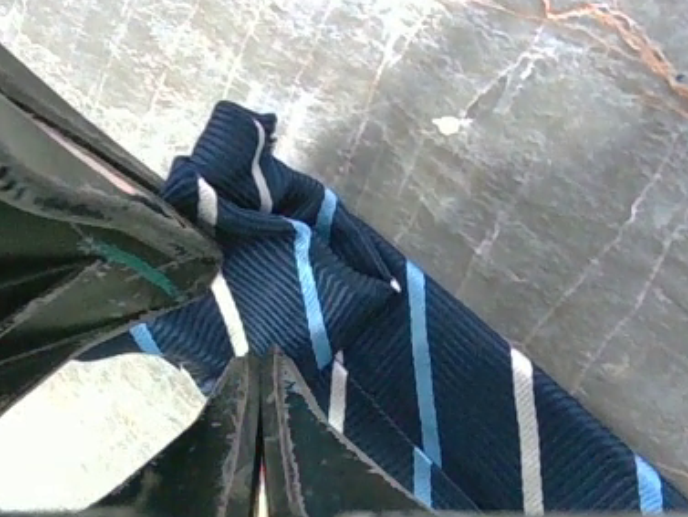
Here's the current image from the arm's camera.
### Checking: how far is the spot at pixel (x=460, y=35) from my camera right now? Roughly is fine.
15 centimetres.

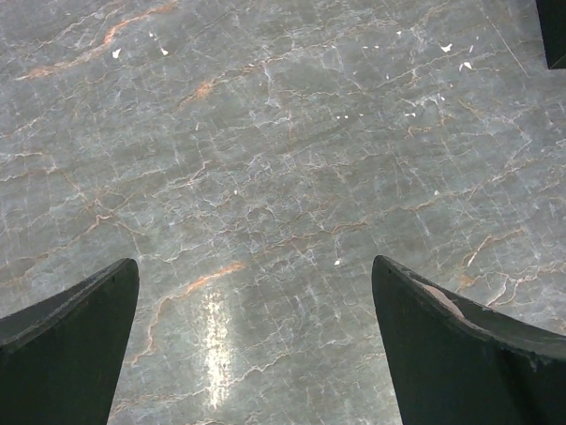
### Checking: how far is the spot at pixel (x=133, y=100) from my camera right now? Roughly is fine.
37 centimetres.

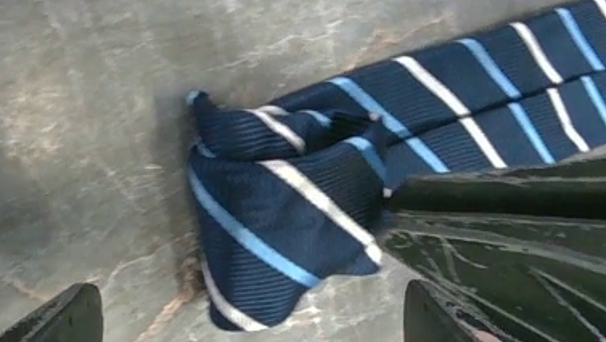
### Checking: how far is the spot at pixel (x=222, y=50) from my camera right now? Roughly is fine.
18 centimetres.

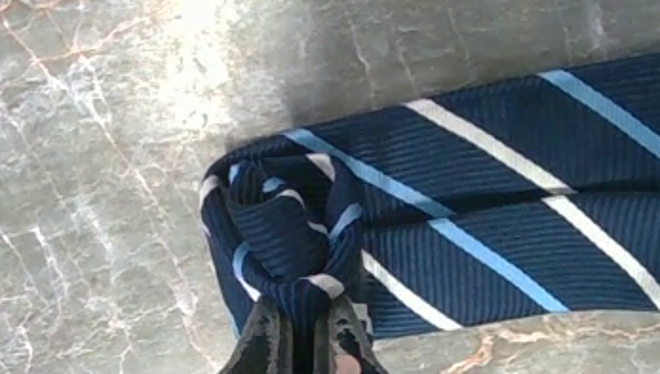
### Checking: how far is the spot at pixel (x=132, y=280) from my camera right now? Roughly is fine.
18 centimetres.

